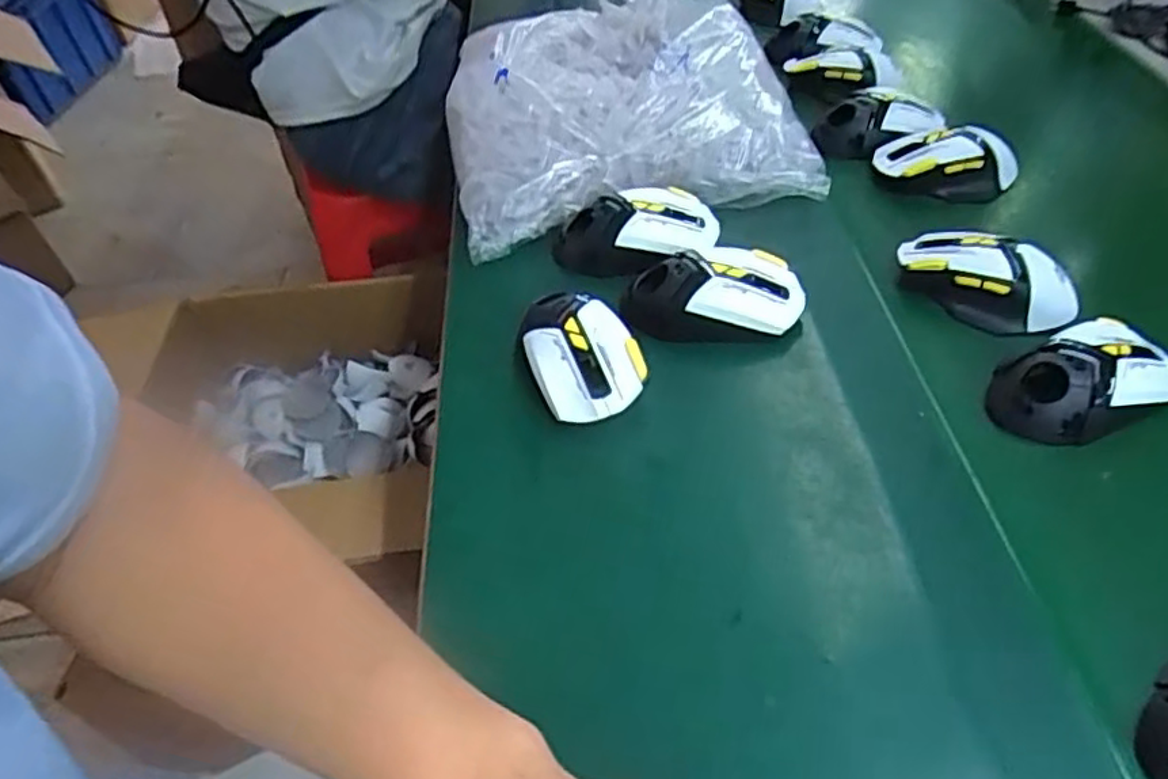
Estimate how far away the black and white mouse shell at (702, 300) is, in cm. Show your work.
Endpoints: (620, 299), (806, 298)
Physical size: about 12.3 cm
Size in the image = sqrt((806 - 620)^2 + (299 - 298)^2) = 186 px
Focal length: about 780 px
Distance = focal length * physical size / size in the image = 780 * 12.3 / 186 = 51.6 cm
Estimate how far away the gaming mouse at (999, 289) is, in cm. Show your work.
Endpoints: (896, 262), (1080, 299)
Physical size: about 12.8 cm
Size in the image = sqrt((1080 - 896)^2 + (299 - 262)^2) = 188 px
Distance = focal length * physical size / size in the image = 780 * 12.8 / 188 = 53.1 cm
